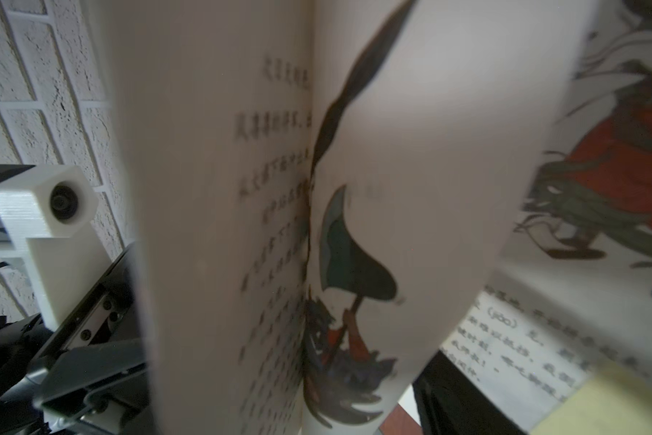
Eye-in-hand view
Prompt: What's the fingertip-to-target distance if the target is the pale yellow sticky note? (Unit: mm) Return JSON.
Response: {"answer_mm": 100}

